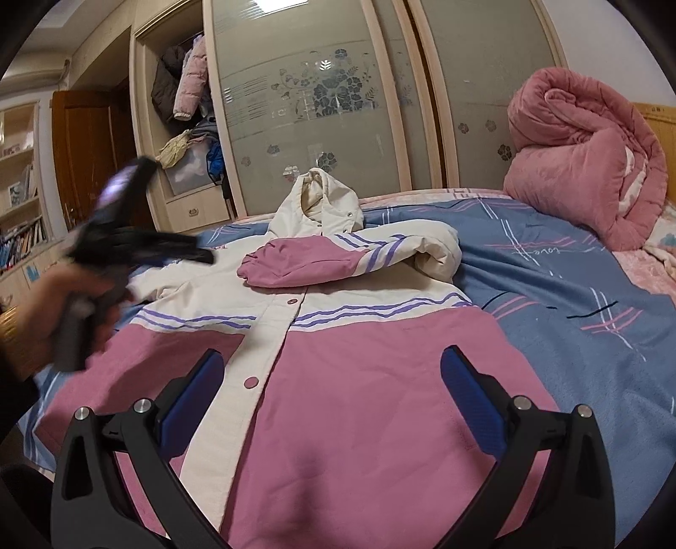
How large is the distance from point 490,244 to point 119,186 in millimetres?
577

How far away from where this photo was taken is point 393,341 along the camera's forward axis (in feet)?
0.76

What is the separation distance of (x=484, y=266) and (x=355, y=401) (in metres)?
0.31

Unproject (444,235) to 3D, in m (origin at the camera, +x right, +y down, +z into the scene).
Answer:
(0.147, -0.053, 0.322)

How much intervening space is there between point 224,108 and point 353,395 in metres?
1.28

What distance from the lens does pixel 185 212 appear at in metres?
1.28

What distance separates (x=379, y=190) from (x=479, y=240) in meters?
0.69

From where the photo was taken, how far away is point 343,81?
0.87m

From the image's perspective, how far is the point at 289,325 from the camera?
1.004 feet

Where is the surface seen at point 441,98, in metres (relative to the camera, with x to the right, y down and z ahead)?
(0.453, -0.748, 0.842)

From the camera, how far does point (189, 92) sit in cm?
92.4

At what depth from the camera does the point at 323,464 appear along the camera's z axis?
13.7 centimetres

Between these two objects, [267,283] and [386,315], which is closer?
[386,315]

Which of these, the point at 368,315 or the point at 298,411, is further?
the point at 368,315

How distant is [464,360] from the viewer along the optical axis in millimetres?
94

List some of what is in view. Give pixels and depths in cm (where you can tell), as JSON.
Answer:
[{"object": "rolled pink quilt", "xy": [583, 161]}, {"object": "jacket", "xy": [359, 401], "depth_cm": 17.7}, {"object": "blue patterned sheet", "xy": [549, 275], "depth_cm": 28.0}]

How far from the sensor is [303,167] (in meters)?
1.07

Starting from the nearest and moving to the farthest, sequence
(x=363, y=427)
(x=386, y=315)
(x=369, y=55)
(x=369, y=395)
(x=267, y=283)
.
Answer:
(x=363, y=427) → (x=369, y=395) → (x=386, y=315) → (x=267, y=283) → (x=369, y=55)
